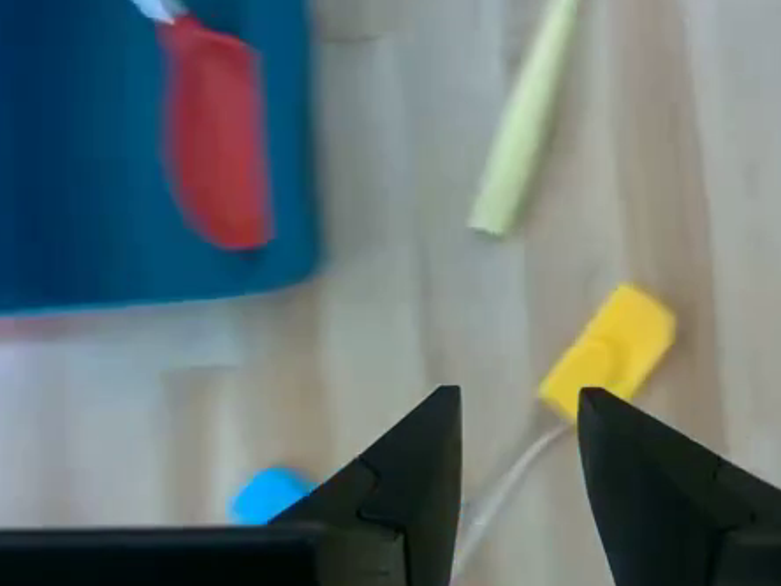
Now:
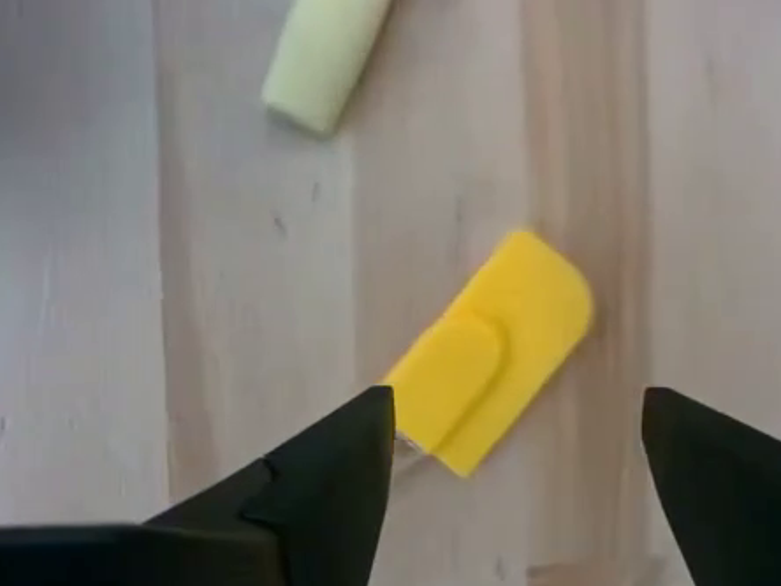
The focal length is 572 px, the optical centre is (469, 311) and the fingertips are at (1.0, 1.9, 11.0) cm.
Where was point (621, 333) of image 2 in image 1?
[696, 346]
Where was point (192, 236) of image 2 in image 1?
[435, 306]
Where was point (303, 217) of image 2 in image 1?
[495, 289]
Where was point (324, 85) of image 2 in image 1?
[503, 211]
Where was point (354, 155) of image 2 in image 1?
[524, 248]
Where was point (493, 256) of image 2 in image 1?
[607, 301]
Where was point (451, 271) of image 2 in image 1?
[583, 313]
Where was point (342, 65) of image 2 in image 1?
[513, 198]
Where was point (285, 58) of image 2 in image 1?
[481, 203]
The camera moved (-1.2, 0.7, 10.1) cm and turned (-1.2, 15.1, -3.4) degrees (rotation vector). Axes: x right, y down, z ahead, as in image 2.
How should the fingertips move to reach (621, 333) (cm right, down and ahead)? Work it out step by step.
Match in image 1: (696, 346)
Lens distortion: small
With the camera's turn undone = (696, 346) rotated by (1.2, -15.1, 3.4) degrees = (533, 340)
Parallax in x = 533 - 621 = -88 px
Pixels from centre = 533 - 469 = 64 px
Depth = (focal length * move right - pixels from centre * move ahead) / parallax = (572 * (-1.2) - 64 * 10.1) / (-88) = (-686.4 - 646.4) / (-88) = -1332.8 / (-88) = 15.1 cm
Right of the camera = (x - centre x) * depth / focal length = (621 - 469) * 15.1 / 572 = 4.0 cm
Down from the camera = (y - centre y) * depth / focal length = (333 - 311) * 15.1 / 572 = 0.6 cm
Offset = (right, down, depth) - fingertips = (4.0, 0.6, 15.1) - (1.0, 1.9, 11.0) = (3.0, -1.3, 4.1) cm
Between the fingers? no
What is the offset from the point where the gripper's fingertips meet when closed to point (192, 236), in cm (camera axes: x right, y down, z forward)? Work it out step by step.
Match in image 1: (435, 306)
Lens distortion: small
With the camera's turn undone = (435, 306) rotated by (1.2, -15.1, 3.4) degrees = (278, 287)
Parallax in x = 278 - 192 = 86 px
Pixels from centre = 278 - 469 = -191 px
Depth = (focal length * move right - pixels from centre * move ahead) / parallax = (572 * (-1.2) - (-191) * 10.1) / 86 = (-686.4 - (-1929.1)) / 86 = 1242.7 / 86 = 14.5 cm
Right of the camera = (x - centre x) * depth / focal length = (192 - 469) * 14.5 / 572 = -7.0 cm
Down from the camera = (y - centre y) * depth / focal length = (236 - 311) * 14.5 / 572 = -1.9 cm
Offset = (right, down, depth) - fingertips = (-7.0, -1.9, 14.5) - (1.0, 1.9, 11.0) = (-8.0, -3.8, 3.5) cm
Between the fingers? no
